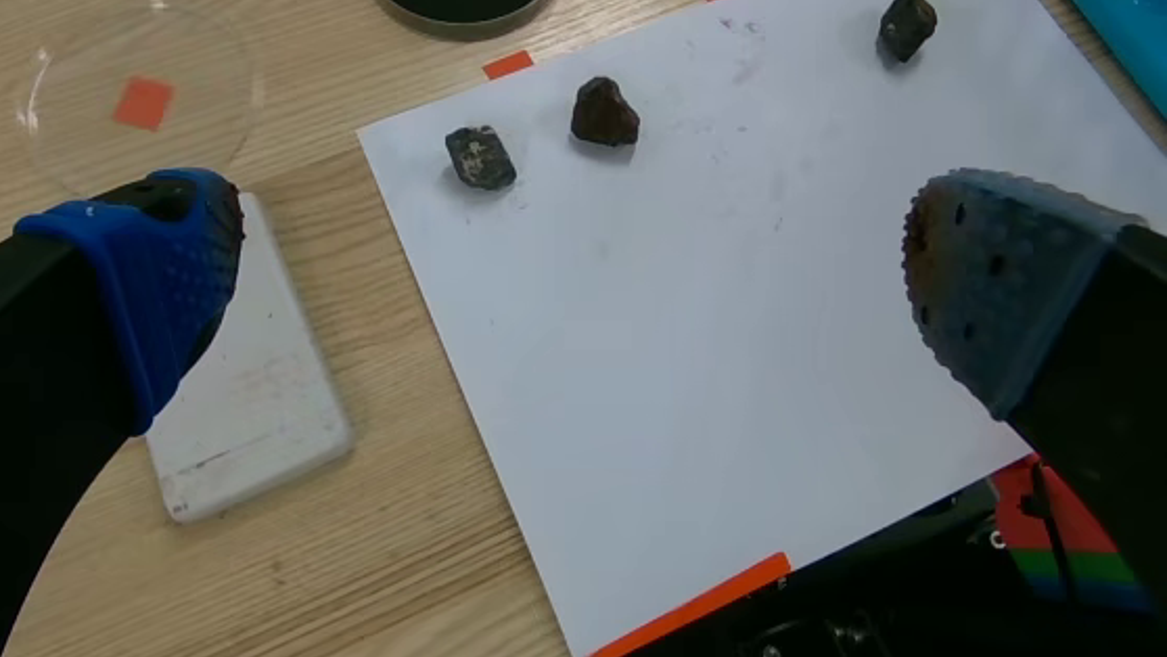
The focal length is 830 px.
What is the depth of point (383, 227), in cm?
31.2
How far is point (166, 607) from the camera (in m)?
0.261
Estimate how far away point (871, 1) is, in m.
0.357
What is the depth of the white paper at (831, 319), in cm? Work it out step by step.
Physical size ≈ 21.1 cm
Opposite edges: (701, 6), (911, 510)
Apparent size = √((911 - 701)² + (510 - 6)²) = 546 px
Distance from the camera = focal length × physical size / apparent size = 830 × 21.1 / 546 = 32.1 cm
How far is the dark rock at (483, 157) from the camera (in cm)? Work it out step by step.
Physical size ≈ 2.0 cm
Opposite edges: (456, 171), (503, 147)
Apparent size = √((503 - 456)² + (171 - 147)²) = 53 px
Distance from the camera = focal length × physical size / apparent size = 830 × 2.0 / 53 = 31.3 cm
